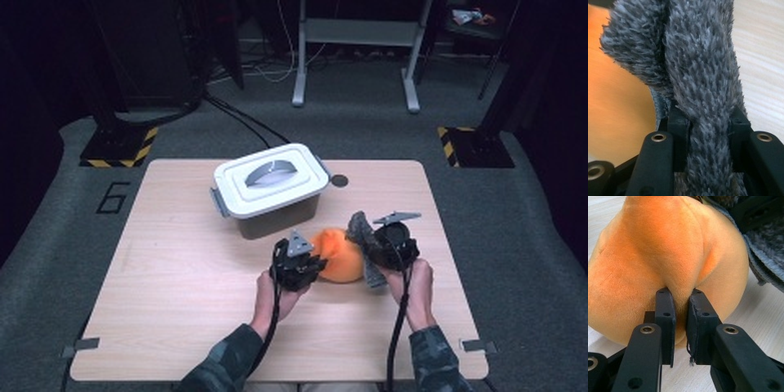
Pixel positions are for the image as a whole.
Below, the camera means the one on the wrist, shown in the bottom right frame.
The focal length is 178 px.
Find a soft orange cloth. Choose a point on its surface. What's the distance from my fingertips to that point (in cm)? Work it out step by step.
Where the fingertips would meet: at (679, 304), depth ≈ 11.2 cm
Soft orange cloth: at (661, 266), depth ≈ 9.3 cm
Forward = object depth - fingertip depth = 9.3 - 11.2 = -1.9 cm
Right of the fingertips ≈ -1.1 cm
Down from the fingertips ≈ -2.1 cm
Distance = sqrt(forward^2 + right^2 + down^2) = sqrt((-1.9)^2 + (-1.1)^2 + (-2.1)^2) = 3.0 cm
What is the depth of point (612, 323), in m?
0.103
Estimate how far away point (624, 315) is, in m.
0.100
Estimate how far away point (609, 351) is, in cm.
16.3
